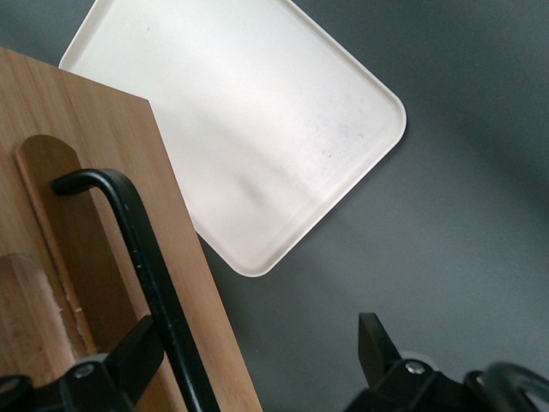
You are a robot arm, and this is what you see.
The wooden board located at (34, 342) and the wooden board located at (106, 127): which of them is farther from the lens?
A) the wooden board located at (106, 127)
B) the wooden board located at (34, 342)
A
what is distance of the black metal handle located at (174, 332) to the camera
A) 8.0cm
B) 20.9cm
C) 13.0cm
C
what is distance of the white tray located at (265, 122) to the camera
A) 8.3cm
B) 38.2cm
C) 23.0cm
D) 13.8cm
B
